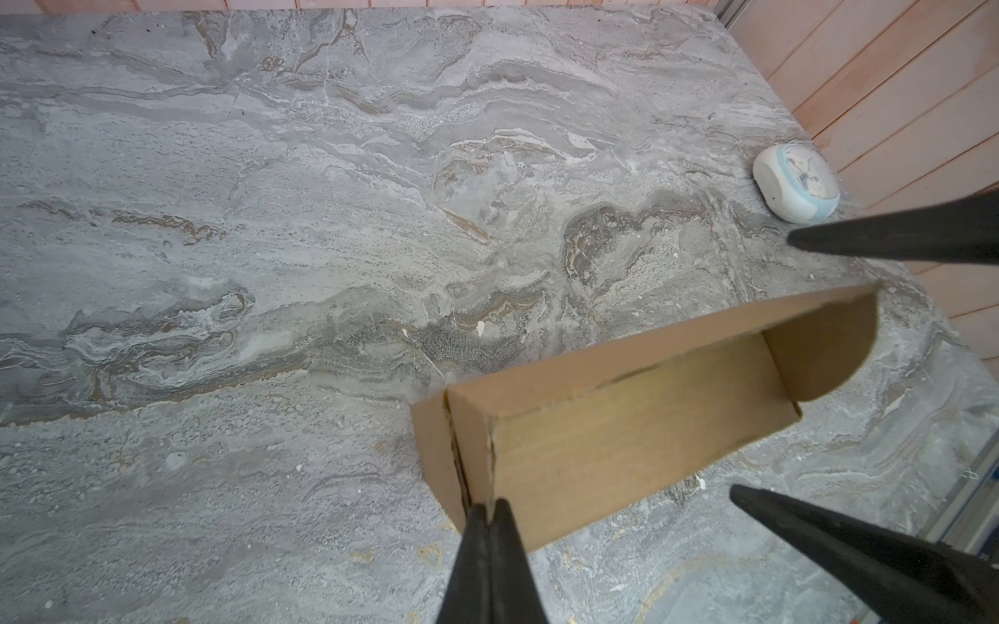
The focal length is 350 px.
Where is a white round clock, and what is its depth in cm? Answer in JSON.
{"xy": [796, 178], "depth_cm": 42.6}
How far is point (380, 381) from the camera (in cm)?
26.2
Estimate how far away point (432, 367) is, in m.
0.274
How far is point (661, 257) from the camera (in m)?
0.375
